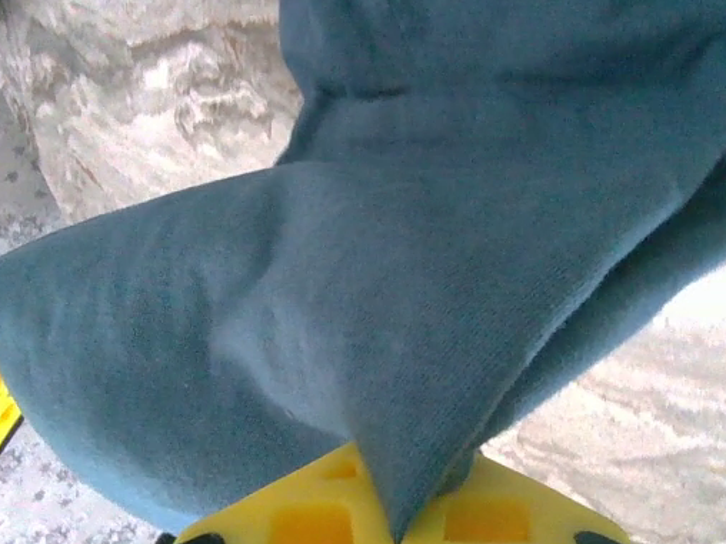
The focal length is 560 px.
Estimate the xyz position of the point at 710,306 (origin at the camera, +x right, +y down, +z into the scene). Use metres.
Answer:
(0.139, 0.014, 0.214)

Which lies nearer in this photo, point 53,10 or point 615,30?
point 615,30

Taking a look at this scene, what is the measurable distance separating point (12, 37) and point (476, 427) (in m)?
0.59

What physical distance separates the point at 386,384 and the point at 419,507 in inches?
0.89

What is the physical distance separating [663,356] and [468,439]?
7.89 inches

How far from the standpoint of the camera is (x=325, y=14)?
250 mm

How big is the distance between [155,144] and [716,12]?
1.246 feet

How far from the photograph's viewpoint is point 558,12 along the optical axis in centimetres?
19.2

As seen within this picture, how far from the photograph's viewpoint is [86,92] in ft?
1.53

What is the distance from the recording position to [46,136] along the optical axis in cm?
55.9

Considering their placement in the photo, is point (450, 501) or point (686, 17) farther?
point (686, 17)

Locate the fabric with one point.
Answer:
[505,203]

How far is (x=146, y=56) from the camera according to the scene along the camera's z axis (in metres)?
0.39

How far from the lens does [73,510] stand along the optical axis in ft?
2.30

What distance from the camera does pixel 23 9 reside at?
0.47 meters

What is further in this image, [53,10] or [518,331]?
[53,10]

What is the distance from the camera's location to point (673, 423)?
0.25 metres

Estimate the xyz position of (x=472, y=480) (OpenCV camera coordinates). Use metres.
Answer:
(0.015, 0.028, 0.076)
